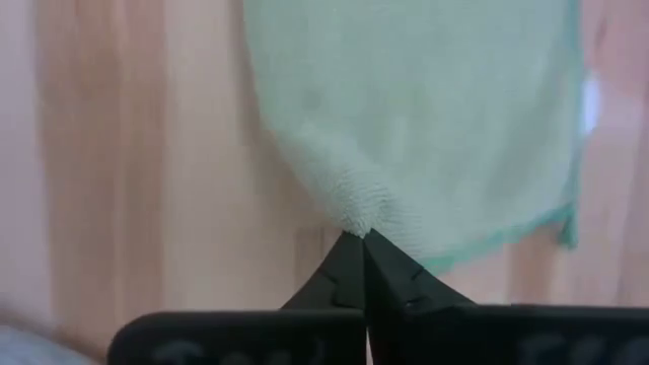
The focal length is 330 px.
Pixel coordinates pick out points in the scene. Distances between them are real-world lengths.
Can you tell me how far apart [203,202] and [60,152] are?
1.97 inches

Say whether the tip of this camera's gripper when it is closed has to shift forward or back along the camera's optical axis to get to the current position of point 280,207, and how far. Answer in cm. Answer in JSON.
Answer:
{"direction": "forward", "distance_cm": 3.3}

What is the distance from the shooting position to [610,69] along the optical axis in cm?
20.6

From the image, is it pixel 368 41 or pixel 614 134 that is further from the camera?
pixel 614 134

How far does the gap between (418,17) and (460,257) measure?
12.4 centimetres

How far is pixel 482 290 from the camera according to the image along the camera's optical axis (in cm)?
19.0

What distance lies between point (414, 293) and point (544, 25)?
18.9cm

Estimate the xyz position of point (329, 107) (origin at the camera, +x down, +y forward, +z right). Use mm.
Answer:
(-33, 142, 1)

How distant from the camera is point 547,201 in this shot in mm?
198

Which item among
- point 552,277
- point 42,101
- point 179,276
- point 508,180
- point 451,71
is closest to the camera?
point 42,101

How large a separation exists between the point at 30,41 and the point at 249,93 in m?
0.071

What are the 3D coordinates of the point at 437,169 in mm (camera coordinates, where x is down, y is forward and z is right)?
(-7, 164, 56)

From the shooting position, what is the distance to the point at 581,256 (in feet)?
0.718

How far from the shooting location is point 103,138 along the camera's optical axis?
11.6cm

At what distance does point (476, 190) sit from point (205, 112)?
13.9 cm

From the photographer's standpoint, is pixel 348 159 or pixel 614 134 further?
pixel 614 134

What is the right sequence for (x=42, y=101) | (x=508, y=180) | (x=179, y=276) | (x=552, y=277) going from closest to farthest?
(x=42, y=101) < (x=179, y=276) < (x=508, y=180) < (x=552, y=277)

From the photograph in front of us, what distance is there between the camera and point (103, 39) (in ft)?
0.370

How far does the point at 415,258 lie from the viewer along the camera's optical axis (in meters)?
0.164

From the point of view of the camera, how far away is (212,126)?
129mm

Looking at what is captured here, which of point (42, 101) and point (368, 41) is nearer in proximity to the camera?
point (42, 101)

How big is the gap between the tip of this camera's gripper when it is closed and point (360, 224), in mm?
27

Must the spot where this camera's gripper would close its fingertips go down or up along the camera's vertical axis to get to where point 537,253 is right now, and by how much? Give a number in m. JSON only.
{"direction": "down", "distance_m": 0.025}

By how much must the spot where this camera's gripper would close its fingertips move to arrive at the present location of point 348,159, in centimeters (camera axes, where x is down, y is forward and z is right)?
(-2.9, 3.5, -0.1)

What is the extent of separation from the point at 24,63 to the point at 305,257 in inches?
4.80

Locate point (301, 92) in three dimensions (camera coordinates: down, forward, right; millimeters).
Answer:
(-38, 137, -10)

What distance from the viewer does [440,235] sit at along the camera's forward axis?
0.553 feet
